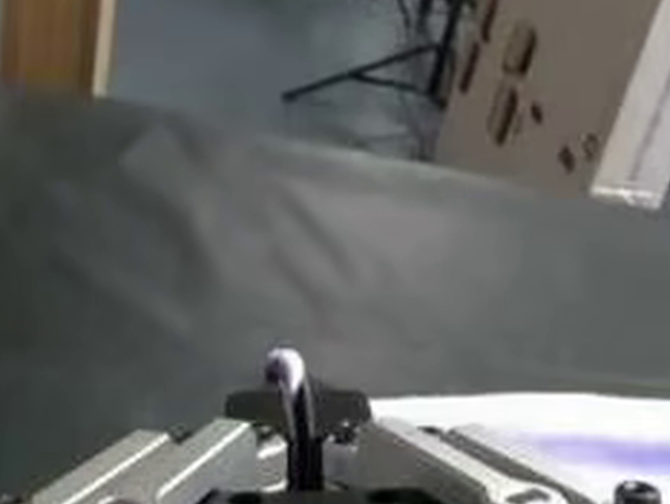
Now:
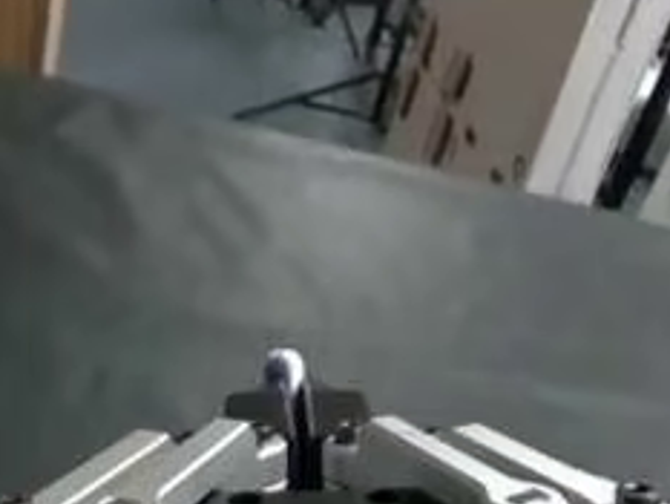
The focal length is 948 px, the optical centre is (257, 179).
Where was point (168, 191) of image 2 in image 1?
[246, 230]
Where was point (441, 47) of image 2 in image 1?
[502, 18]
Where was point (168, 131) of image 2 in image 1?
[241, 156]
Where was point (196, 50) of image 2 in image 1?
[246, 26]
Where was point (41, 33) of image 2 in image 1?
[92, 31]
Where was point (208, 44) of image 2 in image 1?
[257, 19]
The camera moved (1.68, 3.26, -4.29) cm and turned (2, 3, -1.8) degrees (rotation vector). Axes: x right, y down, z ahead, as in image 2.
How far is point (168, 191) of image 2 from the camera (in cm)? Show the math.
Same point in image 1: (246, 230)
Lens distortion: small
Without the rotation = (246, 230) rotated by (-2, -3, 1.8) degrees = (194, 262)
Parallax in y = 262 - 191 = 71 px
Pixels from centre = 262 - 179 = 83 px
Depth = (focal length × move down - pixels from centre × move ahead) / parallax = (948 × 3.26 - 83 × (-4.29)) / 71 = (3090.48 - (-356.07)) / 71 = 3446.55 / 71 = 48.5 cm
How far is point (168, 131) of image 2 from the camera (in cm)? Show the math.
Same point in image 1: (241, 156)
Lens distortion: small
Without the rotation = (241, 156) rotated by (-2, -3, 1.8) degrees = (191, 188)
Parallax in y = 188 - 131 = 57 px
Pixels from centre = 188 - 179 = 9 px
Depth = (focal length × move down - pixels from centre × move ahead) / parallax = (948 × 3.26 - 9 × (-4.29)) / 57 = (3090.48 - (-38.61)) / 57 = 3129.09 / 57 = 54.9 cm
